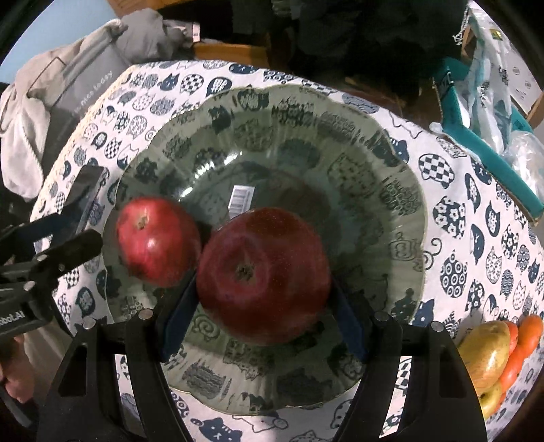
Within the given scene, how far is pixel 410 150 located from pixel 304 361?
0.672 ft

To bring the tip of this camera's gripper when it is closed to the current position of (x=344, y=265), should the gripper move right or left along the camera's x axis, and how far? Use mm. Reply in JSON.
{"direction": "right", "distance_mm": 60}

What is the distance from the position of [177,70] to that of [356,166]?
291 mm

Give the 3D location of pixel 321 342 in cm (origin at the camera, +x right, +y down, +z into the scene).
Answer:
(4.3, 8.9, 13.0)

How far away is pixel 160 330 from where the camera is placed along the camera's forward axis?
0.210ft

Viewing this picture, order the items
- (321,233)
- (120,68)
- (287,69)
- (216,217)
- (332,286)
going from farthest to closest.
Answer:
1. (287,69)
2. (120,68)
3. (216,217)
4. (321,233)
5. (332,286)

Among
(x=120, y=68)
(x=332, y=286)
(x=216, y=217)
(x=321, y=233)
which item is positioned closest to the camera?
(x=332, y=286)

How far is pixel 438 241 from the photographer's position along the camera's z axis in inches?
4.64

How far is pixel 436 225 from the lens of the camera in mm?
123

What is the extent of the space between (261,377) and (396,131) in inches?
9.88

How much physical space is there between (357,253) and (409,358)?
9.7 centimetres

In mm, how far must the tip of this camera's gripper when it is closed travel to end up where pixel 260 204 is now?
71

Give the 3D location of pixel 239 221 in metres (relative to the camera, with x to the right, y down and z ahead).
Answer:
(-0.011, 0.001, 0.099)

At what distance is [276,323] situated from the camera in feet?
0.266

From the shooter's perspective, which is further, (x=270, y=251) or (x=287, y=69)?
(x=287, y=69)

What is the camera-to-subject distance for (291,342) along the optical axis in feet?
0.454

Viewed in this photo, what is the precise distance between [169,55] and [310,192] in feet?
2.238

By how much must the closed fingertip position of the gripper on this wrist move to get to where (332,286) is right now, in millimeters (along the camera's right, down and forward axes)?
(34, -3, -31)

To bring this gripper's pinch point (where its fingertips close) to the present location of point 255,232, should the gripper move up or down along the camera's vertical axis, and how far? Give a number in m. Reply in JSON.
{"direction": "up", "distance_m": 0.031}

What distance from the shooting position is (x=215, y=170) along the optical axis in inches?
7.89

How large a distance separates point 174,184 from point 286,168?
4.57 inches

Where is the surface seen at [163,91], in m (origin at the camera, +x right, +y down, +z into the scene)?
(-0.150, -0.193, 0.246)

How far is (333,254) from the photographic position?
0.504 ft

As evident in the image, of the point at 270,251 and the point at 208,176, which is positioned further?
the point at 208,176

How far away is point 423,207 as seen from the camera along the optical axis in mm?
135

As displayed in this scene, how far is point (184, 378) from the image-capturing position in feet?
0.454

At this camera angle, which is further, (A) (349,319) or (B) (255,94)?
(B) (255,94)
